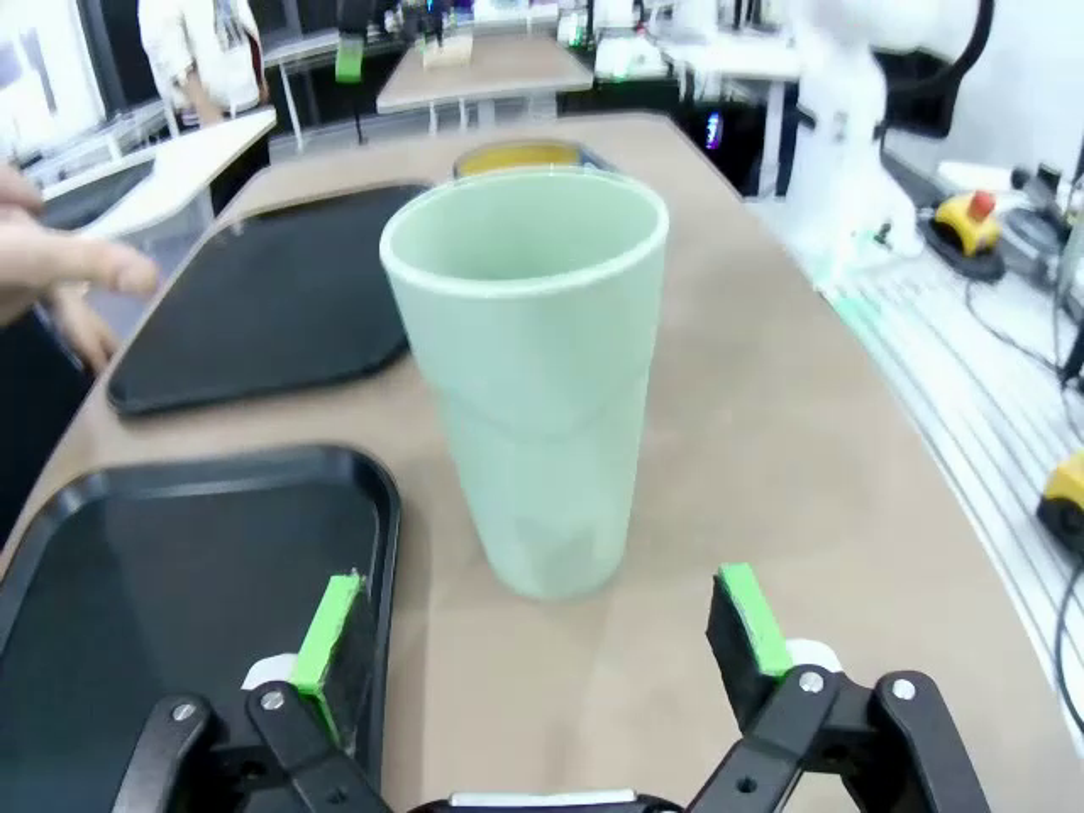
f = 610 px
the tumbler est. width ... 7 cm
the tumbler distance from lens ... 17 cm
